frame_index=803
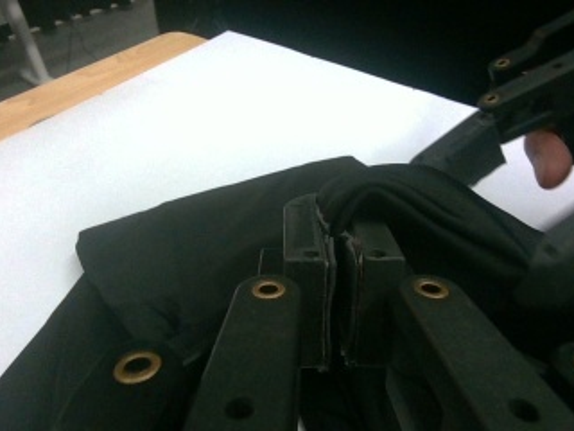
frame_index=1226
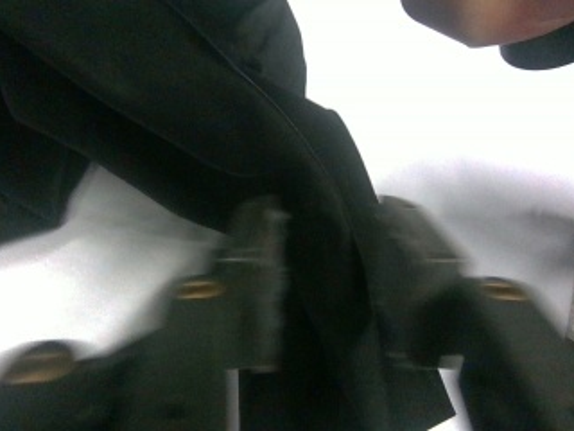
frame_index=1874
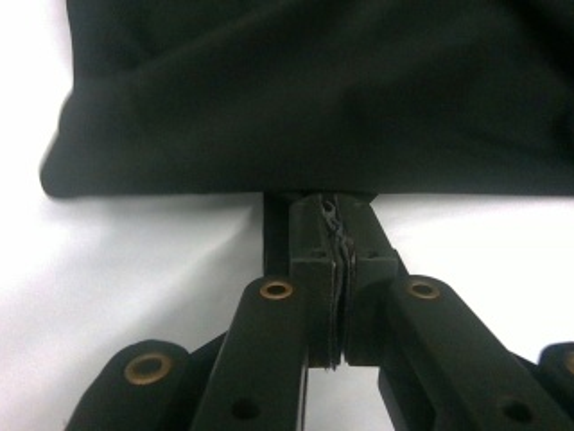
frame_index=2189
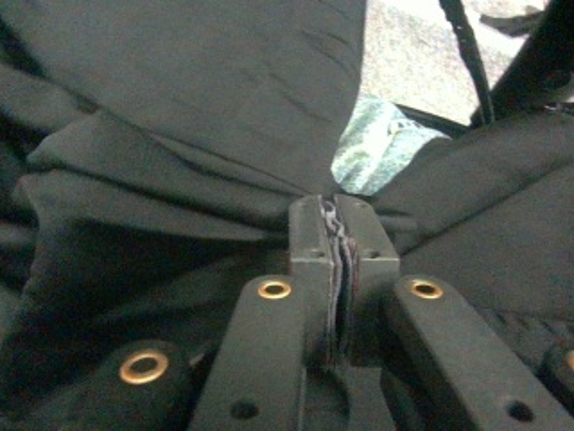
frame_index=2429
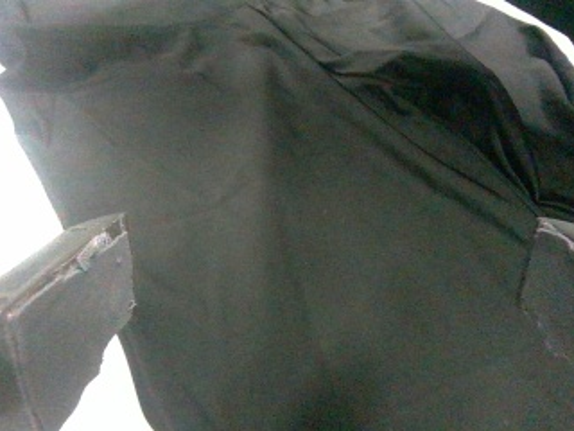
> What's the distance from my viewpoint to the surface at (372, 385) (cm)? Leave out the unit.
14.1
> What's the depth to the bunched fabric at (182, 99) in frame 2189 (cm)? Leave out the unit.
14.9
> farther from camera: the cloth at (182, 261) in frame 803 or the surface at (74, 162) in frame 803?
surface at (74, 162) in frame 803
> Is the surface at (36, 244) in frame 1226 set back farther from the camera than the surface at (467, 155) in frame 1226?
no
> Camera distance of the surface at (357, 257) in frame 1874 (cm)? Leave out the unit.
7.6
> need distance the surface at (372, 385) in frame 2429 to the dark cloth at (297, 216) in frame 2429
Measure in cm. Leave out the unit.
7.9
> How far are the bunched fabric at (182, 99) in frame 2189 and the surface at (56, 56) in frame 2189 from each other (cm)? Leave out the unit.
4.8
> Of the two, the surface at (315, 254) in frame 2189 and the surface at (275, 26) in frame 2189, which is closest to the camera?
surface at (315, 254) in frame 2189
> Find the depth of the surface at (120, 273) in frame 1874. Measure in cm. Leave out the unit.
11.8
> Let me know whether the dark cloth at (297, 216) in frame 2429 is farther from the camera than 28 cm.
no
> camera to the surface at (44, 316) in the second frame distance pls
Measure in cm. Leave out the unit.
13.6
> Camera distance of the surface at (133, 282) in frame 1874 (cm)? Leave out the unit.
11.8
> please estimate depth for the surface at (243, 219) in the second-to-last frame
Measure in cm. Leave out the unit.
13.2
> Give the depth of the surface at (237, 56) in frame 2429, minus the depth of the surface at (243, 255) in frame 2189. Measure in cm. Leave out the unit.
12.7
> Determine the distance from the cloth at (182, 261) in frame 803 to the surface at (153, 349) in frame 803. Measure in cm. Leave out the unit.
17.3
